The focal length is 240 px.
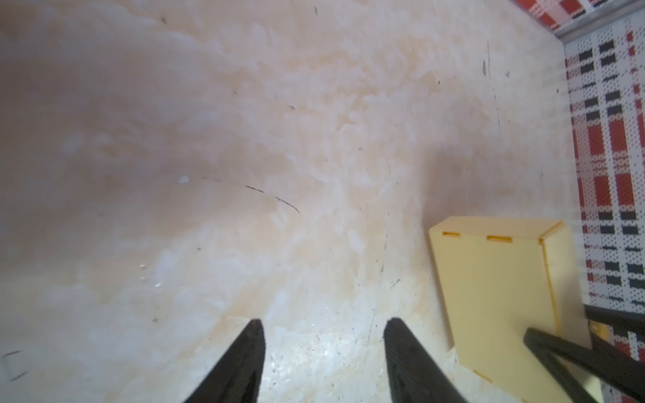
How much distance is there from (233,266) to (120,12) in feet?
0.56

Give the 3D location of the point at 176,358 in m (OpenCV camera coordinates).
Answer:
(-0.093, 0.094, 0.157)

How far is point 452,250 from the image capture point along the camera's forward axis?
0.797 feet

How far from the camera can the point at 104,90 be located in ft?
0.48

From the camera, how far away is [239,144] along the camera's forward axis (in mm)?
183

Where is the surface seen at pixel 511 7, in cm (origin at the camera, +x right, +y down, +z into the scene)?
(34.7, -33.4, 43.1)

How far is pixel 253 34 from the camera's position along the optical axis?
0.19 m

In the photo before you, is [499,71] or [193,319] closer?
[193,319]

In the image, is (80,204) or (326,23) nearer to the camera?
(80,204)

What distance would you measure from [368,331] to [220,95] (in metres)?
0.23

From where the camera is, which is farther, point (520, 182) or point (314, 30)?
point (520, 182)

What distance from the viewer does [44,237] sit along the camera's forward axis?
131 millimetres

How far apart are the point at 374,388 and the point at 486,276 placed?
0.471 feet

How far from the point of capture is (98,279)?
141mm

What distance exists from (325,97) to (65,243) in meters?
0.20

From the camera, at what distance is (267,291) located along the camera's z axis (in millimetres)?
188

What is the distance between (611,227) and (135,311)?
2.891ft

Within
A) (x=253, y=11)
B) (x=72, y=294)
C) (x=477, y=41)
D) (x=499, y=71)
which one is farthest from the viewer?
(x=499, y=71)

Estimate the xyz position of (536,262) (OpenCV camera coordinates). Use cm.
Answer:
(16.0, 4.3, 17.9)

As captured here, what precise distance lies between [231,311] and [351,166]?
15.3 cm

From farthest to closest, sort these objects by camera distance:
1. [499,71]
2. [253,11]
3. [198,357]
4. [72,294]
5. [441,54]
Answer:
[499,71]
[441,54]
[253,11]
[198,357]
[72,294]

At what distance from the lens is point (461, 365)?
0.30 metres

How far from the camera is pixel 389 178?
257mm
